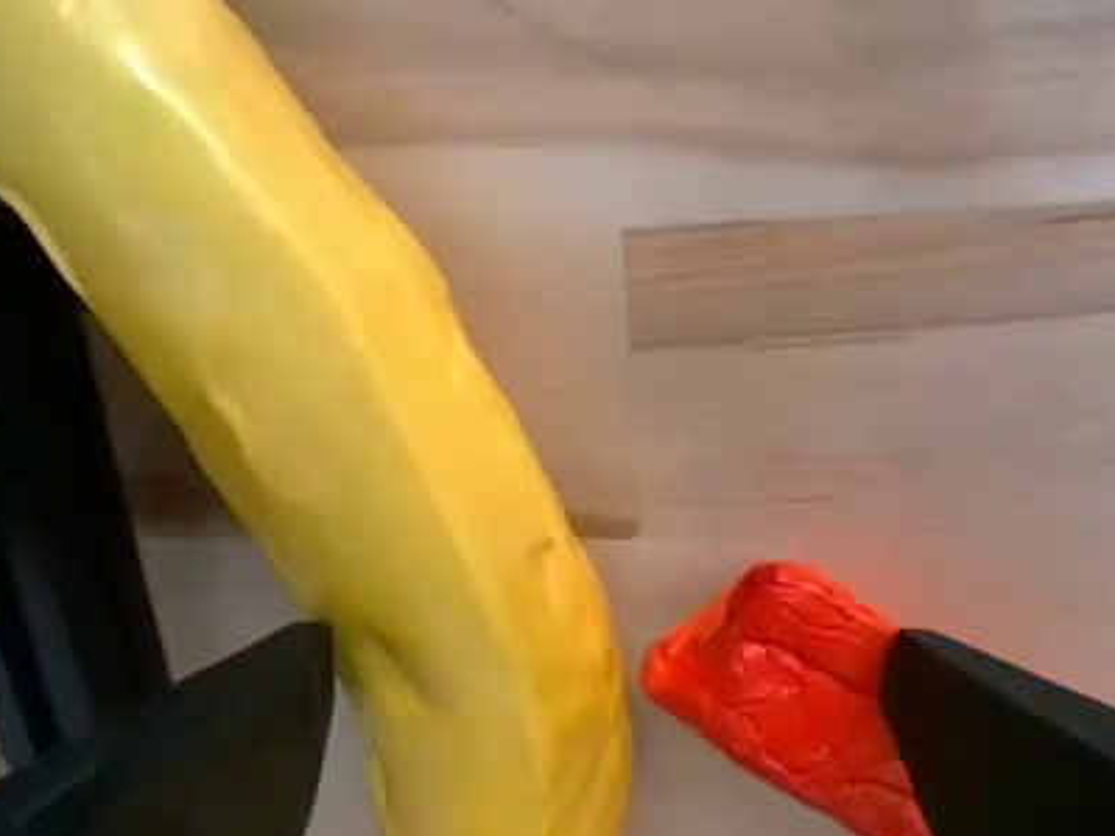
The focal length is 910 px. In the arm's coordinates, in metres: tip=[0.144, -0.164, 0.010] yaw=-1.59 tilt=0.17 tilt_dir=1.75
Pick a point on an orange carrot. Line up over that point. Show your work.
Orange carrot: pixel (795, 703)
Spot straight below the gripper: (650, 553)
Gap right in the picture ≈ 0.022 m
Gap up in the picture ≈ -0.013 m
Picture right, in the arm's axes = (cos(yaw), sin(yaw)) = (cos(-1.59), sin(-1.59)) = (-0.019, -1.000)
Picture up, in the arm's axes = (-sin(yaw), cos(yaw)) = (1.000, -0.019)
Move = gap right × picture right + gap up × picture up = 0.022 × (-0.019, -1.000) + (-0.013) × (1.000, -0.019) = (-0.013, -0.022) m
Target = tip + move = (0.144, -0.164) + (-0.013, -0.022) = (0.131, -0.186) m
Length of the move = √((-0.013)² + (-0.022)²) = 0.026 m
Lined up to begin with (within 0.02 m)? 0.026 ≥ 0.02, so no
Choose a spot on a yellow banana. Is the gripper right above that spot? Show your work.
Yellow banana: pixel (350, 504)
Spot straight below the gripper: (650, 553)
Gap right in the picture ≈ -0.029 m
Gap up in the picture ≈ 0.023 m
Picture right, in the arm's axes = (cos(yaw), sin(yaw)) = (cos(-1.59), sin(-1.59)) = (-0.019, -1.000)
Picture up, in the arm's axes = (-sin(yaw), cos(yaw)) = (1.000, -0.019)
Move = gap right × picture right + gap up × picture up = -0.029 × (-0.019, -1.000) + 0.023 × (1.000, -0.019) = (0.024, 0.029) m
Target = tip + move = (0.144, -0.164) + (0.024, 0.029) = (0.168, -0.135) m
Length of the move = √(0.024² + 0.029²) = 0.038 m
Lined up (within 0.02 m)? 0.038 ≥ 0.02, so no
